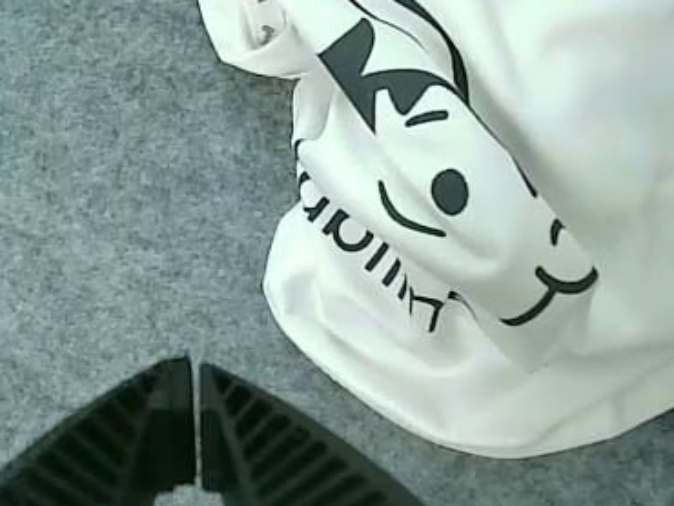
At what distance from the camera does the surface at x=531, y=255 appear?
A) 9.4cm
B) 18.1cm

B

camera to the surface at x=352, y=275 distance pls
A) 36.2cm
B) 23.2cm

B

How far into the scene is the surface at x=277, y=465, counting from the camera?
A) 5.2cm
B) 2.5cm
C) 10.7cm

C

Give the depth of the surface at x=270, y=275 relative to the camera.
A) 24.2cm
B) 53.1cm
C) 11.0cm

A

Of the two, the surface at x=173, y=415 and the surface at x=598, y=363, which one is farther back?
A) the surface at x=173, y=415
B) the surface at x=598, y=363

B

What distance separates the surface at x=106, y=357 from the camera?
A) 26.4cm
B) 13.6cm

A

